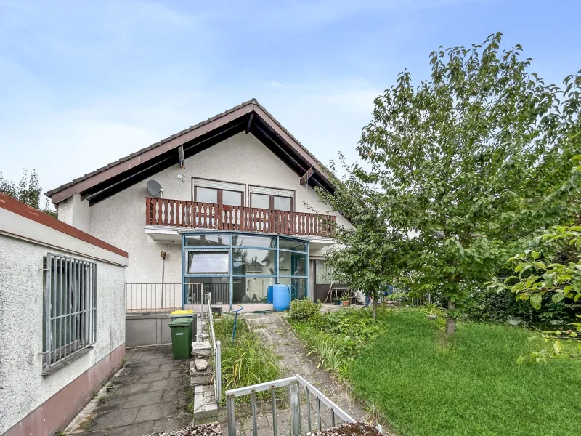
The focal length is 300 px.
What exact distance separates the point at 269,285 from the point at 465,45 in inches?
347

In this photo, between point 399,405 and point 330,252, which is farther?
point 330,252

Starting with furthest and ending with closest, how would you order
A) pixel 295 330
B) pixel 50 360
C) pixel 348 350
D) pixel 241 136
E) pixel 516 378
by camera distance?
pixel 241 136 → pixel 295 330 → pixel 348 350 → pixel 516 378 → pixel 50 360

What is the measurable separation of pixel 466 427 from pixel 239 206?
32.4ft

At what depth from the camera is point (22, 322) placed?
3.11 metres

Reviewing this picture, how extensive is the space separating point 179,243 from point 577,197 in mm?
11114

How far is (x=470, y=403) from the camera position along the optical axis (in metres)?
4.12

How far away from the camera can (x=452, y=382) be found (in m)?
4.66

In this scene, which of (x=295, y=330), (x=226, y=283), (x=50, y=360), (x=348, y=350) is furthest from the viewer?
(x=226, y=283)

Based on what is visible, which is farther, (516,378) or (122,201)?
(122,201)

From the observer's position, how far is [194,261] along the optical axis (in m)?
10.3

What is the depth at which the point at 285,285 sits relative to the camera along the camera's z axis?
10.7 m

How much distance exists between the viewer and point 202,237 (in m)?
10.4

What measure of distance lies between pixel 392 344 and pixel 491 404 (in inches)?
87.2

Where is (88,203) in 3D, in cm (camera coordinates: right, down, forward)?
(-690, -51, 1006)

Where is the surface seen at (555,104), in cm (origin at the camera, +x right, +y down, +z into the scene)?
(498, -213, 553)

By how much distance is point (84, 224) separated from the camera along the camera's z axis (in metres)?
9.77

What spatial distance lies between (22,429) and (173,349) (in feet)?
13.9

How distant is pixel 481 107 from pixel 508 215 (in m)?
2.58

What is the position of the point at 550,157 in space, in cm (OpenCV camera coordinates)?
(467, -109, 529)

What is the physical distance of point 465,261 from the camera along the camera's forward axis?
5527 millimetres

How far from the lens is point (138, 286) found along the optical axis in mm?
10508

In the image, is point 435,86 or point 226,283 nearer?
point 435,86
